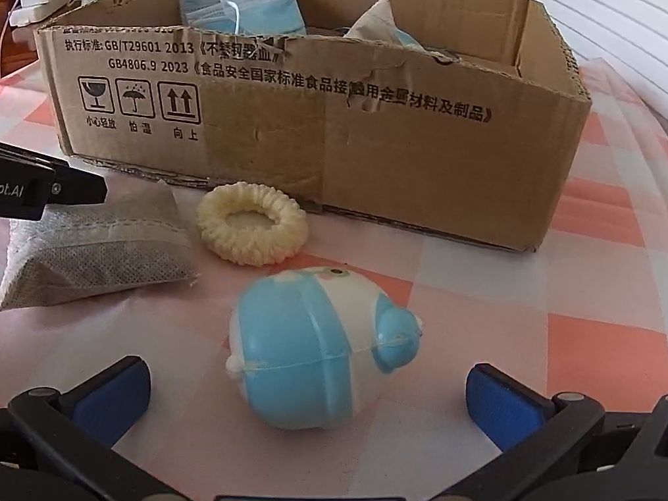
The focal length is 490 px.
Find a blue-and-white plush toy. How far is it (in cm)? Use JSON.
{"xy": [317, 339], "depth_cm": 11.5}
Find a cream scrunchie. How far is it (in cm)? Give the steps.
Position in the image: (251, 247)
Edge pixels: (196, 224), (307, 224)
Apparent span = 307 − 196 = 111 px
Physical span ≈ 4.3 cm
Distance = focal length × physical span ÷ apparent span = 490 × 4.3 ÷ 111 = 19.0 cm
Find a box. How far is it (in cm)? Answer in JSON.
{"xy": [459, 139], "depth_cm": 17.1}
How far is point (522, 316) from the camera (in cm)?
17.2
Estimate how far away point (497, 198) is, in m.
0.181
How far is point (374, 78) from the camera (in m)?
0.167
